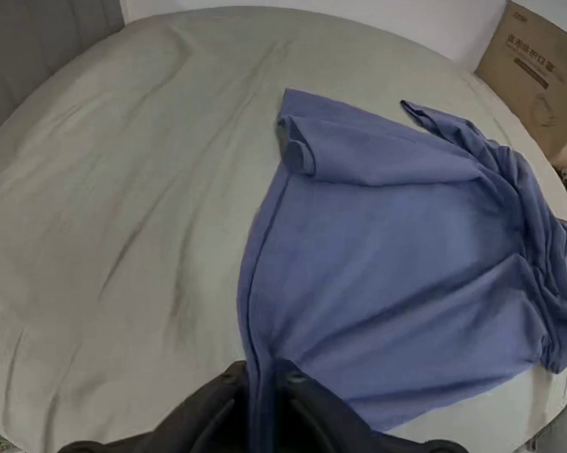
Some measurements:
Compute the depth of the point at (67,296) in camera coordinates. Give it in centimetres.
Roughly 10.8 centimetres.
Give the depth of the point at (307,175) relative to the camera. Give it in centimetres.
Roughly 18.1 centimetres.
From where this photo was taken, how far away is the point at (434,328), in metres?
Roughly 0.136 metres.
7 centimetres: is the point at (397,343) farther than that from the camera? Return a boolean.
True
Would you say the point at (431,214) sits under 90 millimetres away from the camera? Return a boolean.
False
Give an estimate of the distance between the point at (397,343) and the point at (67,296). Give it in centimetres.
Roughly 21.2 centimetres.
